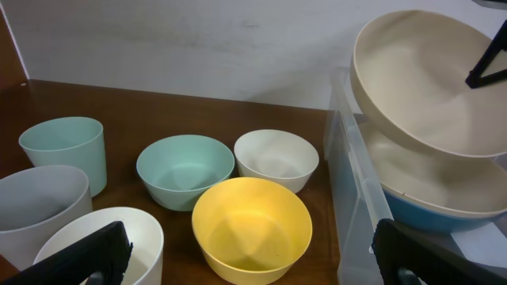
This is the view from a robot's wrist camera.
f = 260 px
Prompt: For the yellow bowl seen at 250,216 and the mint cup seen at 62,142, which is farther from the gripper's fingertips?
Response: the mint cup

Prompt: Picture the gripper moving 20 centimetres forward the way it points: would its fingertips end up past the white cup seen at 44,192? Answer yes or no.
Response: yes

Prompt: Which direction, right or left, gets the white cup seen at 44,192 over to the yellow bowl seen at 250,216?
Response: right

Prompt: Down or up in the picture: which way must the mint cup seen at 62,142 go to end up at the white cup seen at 44,192?
Response: down

